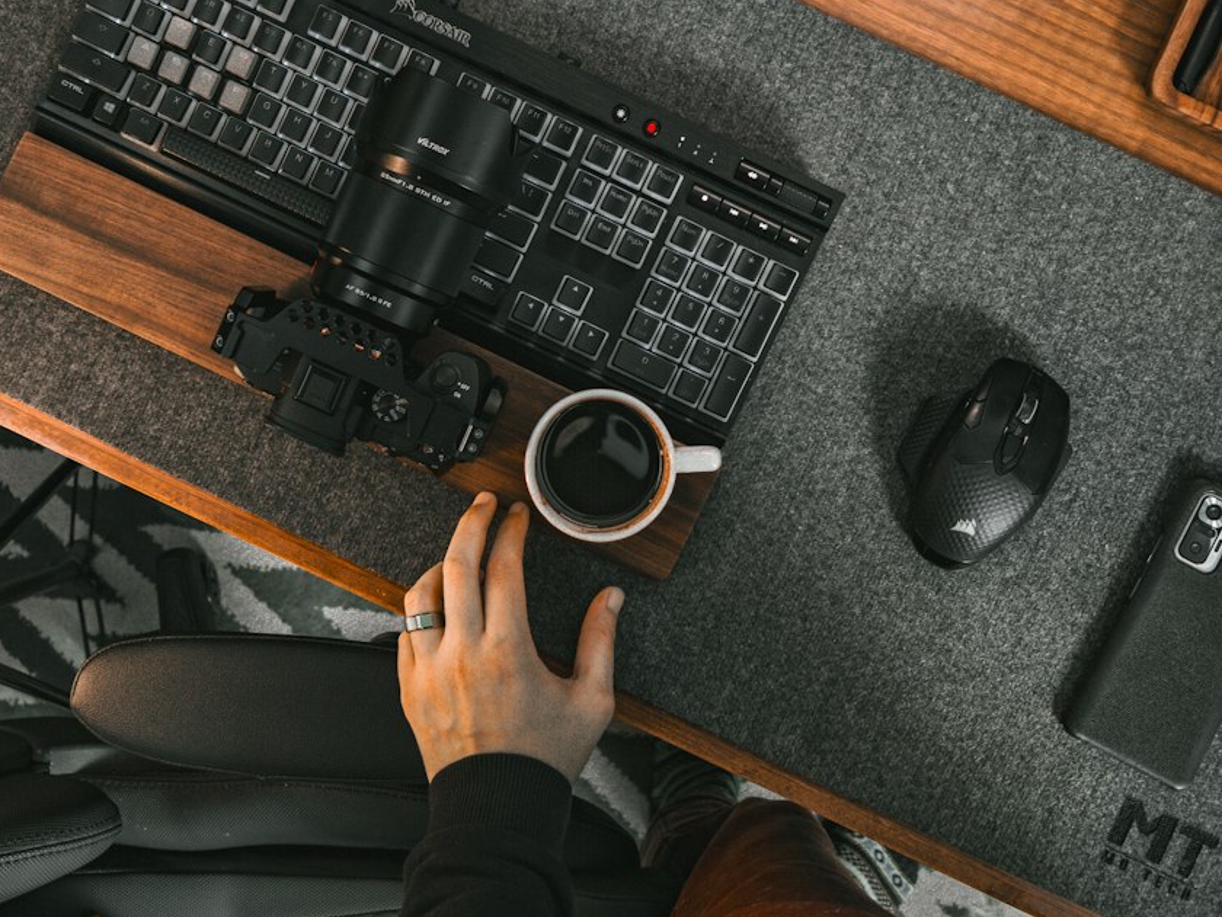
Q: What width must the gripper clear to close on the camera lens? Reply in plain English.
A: From the image, the width of the camera lens is estimated at 7.3 cm.
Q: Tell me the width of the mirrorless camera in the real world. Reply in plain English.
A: The mirrorless camera measures 13.9 cm across.
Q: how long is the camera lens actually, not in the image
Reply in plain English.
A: The maximum extent of the camera lens is roughly 12.2 cm.
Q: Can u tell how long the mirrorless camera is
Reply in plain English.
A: The longest measurement of the mirrorless camera is around 19.5 cm.
